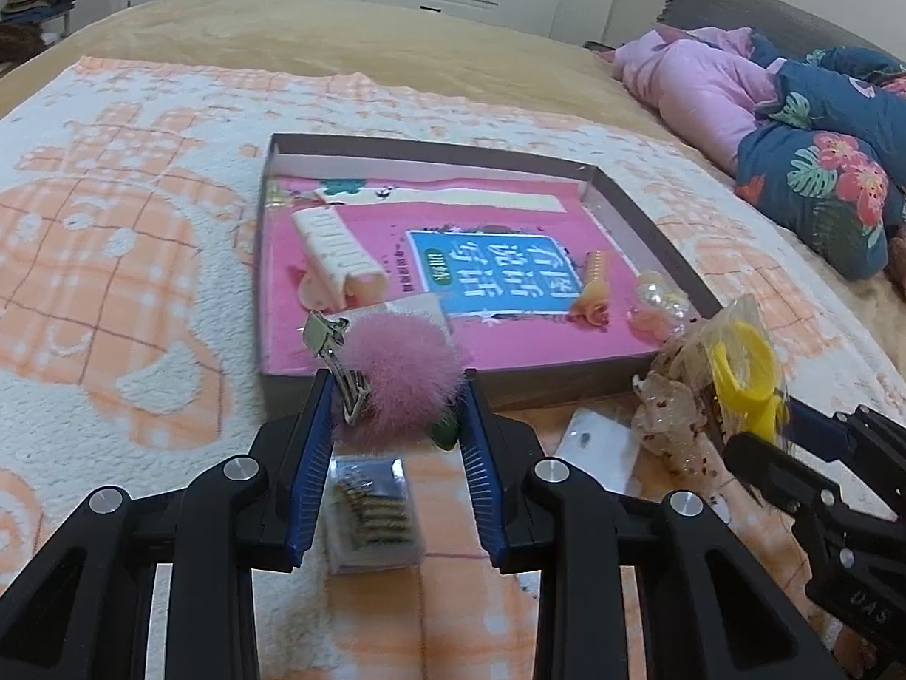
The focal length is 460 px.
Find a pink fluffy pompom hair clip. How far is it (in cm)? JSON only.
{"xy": [396, 372], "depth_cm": 9.7}
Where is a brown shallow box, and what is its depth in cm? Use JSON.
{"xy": [293, 156], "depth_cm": 34.0}
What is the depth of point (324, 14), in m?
1.062
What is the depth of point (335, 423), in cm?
10.2
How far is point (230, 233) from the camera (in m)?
0.282
